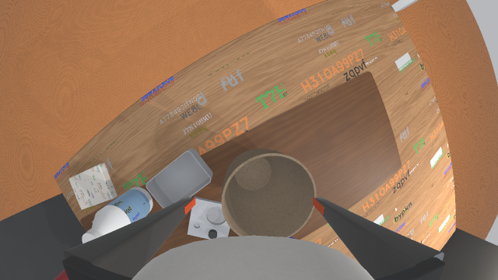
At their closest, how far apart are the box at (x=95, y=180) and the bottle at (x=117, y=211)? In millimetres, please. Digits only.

20

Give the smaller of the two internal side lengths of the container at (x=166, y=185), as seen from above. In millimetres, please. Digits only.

56

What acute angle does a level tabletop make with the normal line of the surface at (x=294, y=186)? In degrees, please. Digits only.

4

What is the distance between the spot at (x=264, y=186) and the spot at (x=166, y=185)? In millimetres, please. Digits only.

169

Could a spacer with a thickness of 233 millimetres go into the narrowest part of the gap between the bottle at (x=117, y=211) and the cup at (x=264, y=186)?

No

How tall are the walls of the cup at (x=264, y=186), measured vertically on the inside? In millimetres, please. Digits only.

139

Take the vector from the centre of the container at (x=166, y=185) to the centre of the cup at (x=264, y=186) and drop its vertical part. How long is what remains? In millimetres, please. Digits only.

120

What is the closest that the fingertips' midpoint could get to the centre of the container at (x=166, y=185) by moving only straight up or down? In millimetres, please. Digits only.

100

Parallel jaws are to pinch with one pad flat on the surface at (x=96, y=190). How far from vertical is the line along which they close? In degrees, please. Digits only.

0

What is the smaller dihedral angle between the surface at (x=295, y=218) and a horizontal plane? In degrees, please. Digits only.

89

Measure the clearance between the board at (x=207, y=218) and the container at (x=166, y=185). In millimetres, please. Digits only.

9

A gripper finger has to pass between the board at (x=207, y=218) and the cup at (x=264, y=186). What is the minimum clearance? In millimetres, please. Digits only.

31

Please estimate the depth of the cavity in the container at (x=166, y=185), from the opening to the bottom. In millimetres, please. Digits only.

39

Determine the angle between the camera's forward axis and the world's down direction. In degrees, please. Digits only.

7

